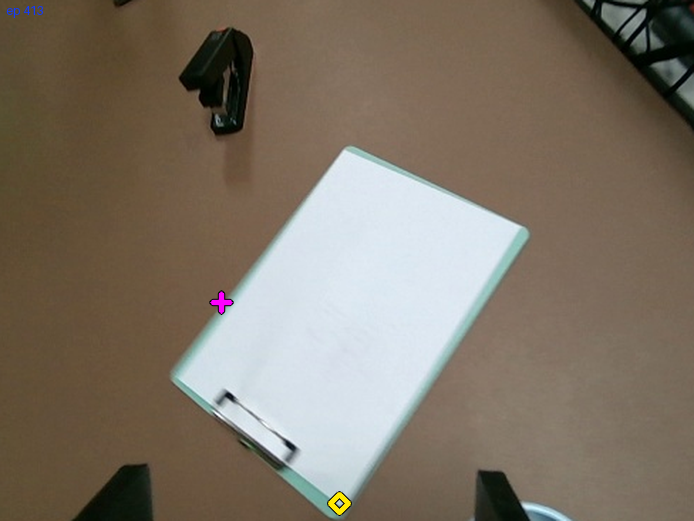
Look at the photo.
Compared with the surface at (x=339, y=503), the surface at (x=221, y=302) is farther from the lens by 12 centimetres.
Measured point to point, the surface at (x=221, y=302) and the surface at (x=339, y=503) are 23 centimetres apart.
